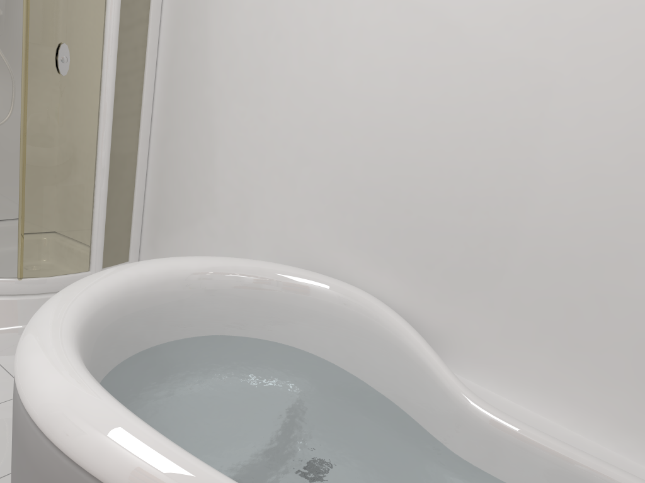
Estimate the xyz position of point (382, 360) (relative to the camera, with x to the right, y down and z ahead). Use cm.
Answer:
(17, 33, 156)

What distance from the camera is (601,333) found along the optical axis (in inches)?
54.0

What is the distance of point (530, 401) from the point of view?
1.50m

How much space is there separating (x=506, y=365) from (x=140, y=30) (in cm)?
175

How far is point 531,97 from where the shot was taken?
1396mm

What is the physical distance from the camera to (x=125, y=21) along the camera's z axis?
6.72 feet

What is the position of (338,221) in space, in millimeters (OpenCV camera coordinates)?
(52, -66, 1803)

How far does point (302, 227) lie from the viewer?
190 cm

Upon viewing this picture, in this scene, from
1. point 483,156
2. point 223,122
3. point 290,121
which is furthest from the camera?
point 223,122

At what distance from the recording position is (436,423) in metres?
1.40

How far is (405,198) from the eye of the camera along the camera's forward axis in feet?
5.40

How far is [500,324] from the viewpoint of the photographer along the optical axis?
152cm

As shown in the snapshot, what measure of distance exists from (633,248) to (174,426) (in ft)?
3.72

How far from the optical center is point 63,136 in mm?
2011

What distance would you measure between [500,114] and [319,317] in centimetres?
77

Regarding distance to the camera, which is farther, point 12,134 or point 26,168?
point 12,134

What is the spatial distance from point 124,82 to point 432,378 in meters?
1.57

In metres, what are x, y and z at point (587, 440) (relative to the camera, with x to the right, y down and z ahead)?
(0.67, 0.50, 1.41)

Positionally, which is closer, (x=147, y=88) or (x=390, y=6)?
(x=390, y=6)

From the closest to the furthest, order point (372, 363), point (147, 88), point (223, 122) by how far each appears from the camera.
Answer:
1. point (372, 363)
2. point (223, 122)
3. point (147, 88)

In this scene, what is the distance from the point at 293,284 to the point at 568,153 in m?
0.84

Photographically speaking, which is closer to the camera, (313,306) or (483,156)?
(483,156)

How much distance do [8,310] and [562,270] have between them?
1913 mm
